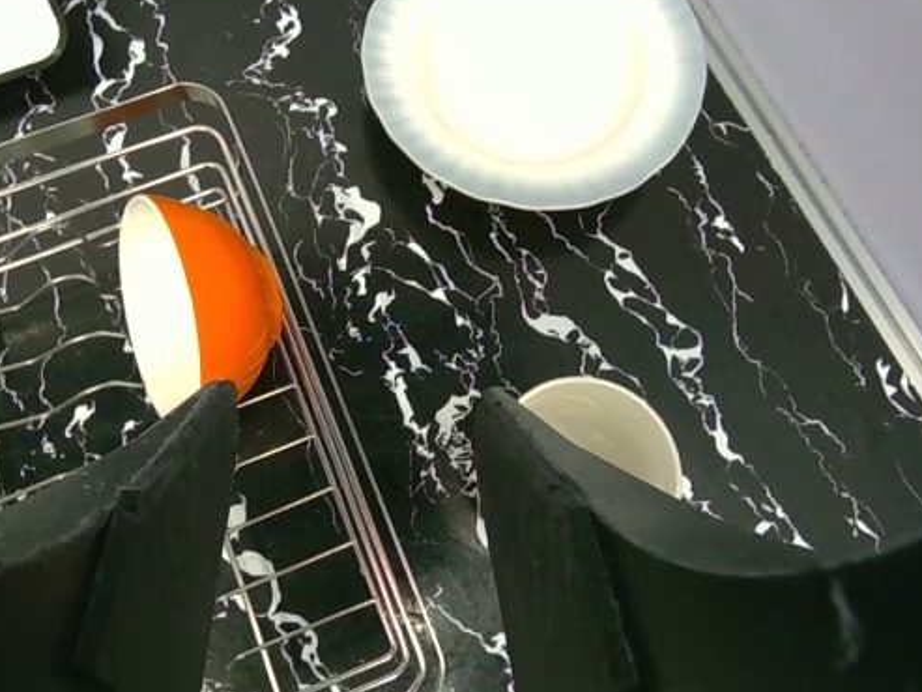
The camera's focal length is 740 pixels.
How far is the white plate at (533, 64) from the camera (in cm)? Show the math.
True size: about 20.6 cm
Opposite edges: (363, 63), (704, 63)
Apparent size = 704 - 363 = 341 px
Depth = focal length * true size / apparent size = 740 * 20.6 / 341 = 44.7 cm
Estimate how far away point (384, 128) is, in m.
0.433
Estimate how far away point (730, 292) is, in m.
0.441
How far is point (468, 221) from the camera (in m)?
0.458
